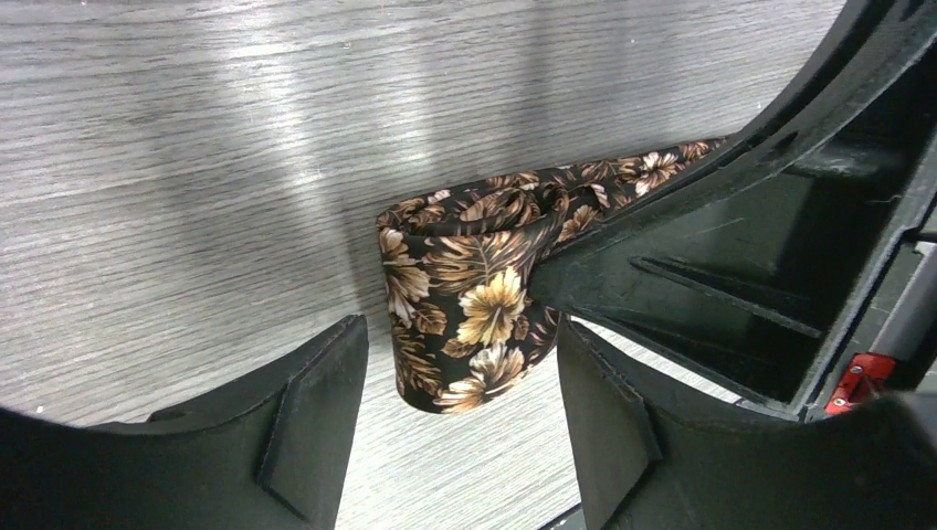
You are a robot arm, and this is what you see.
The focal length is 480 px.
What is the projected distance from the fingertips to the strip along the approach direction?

0.8 centimetres

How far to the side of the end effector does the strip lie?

Right by 0.2 centimetres

